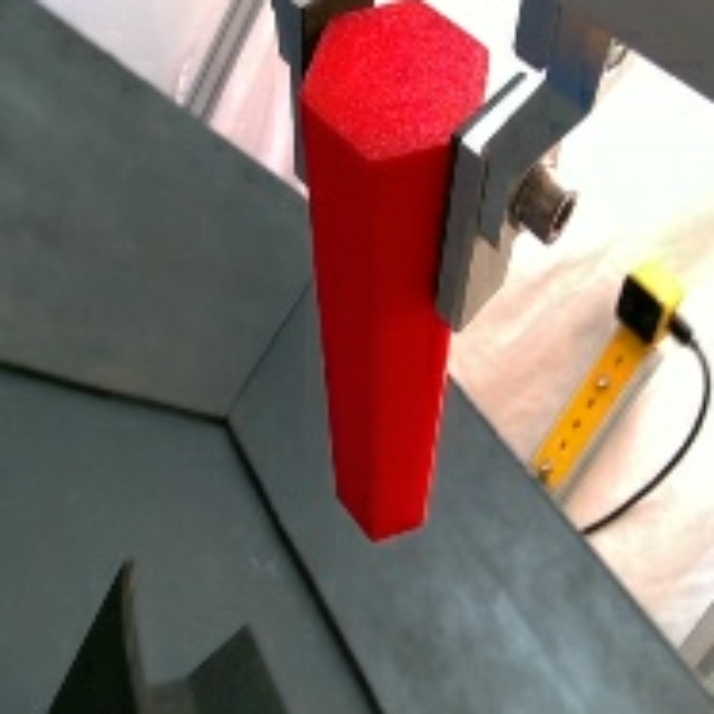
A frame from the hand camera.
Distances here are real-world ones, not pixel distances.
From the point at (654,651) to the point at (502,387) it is 10.1 in.
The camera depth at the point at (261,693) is 12.9 in.
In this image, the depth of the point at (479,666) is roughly 17.4 in.
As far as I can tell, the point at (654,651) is 17.6 in from the camera.
